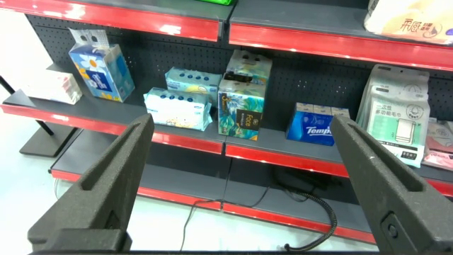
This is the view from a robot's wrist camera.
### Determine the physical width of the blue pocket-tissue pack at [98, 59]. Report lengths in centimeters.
Approximately 16cm

